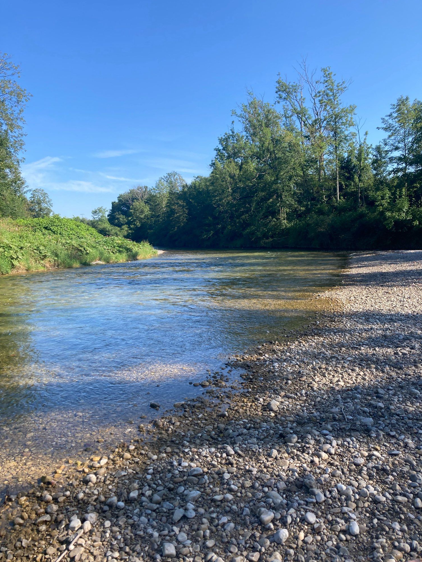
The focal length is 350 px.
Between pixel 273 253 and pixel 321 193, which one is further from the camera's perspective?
pixel 321 193

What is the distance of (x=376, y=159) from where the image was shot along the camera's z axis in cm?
4363

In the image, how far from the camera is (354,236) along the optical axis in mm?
38418

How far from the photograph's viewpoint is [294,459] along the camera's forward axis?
3.74 meters

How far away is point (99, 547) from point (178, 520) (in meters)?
0.66

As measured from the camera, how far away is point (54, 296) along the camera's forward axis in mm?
15322

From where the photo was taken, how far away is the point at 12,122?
107 ft

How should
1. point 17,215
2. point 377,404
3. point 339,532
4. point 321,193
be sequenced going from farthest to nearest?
point 17,215 > point 321,193 > point 377,404 > point 339,532

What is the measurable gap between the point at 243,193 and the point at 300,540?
56.6m

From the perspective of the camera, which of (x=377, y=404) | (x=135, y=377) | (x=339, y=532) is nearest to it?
(x=339, y=532)

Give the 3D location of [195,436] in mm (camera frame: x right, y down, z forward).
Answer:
(-195, 1957, 4400)

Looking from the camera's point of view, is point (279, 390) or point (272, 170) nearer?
point (279, 390)

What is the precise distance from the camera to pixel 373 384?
5391 mm

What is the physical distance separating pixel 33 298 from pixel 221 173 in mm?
49903

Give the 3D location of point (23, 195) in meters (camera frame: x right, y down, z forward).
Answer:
(-39.78, -18.18, 73.82)

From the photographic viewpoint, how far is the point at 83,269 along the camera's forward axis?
91.2 ft

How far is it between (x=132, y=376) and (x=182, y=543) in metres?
3.87

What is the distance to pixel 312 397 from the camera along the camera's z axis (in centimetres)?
516

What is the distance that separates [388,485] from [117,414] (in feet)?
11.6

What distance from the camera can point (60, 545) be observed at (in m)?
2.87

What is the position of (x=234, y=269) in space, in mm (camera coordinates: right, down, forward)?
(1618, -791, 24595)

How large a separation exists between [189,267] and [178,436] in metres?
23.9

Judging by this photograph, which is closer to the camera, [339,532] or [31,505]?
[339,532]
